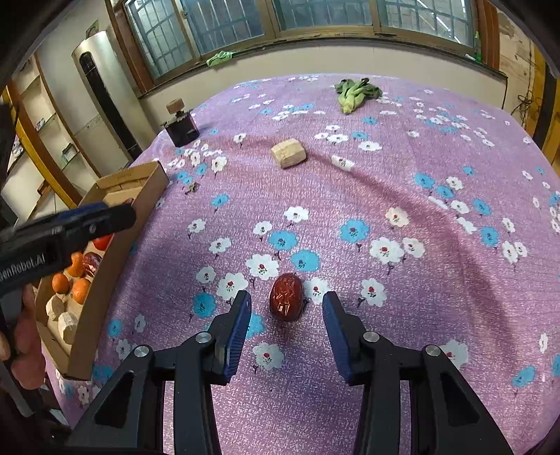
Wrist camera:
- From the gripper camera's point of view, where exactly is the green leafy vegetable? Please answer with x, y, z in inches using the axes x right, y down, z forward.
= [4.9, -10.4, 11.7]
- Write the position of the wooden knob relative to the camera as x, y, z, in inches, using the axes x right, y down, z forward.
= [-8.0, -9.8, 11.9]
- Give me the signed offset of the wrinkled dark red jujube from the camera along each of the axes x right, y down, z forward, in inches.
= [0.0, 1.4, 5.2]
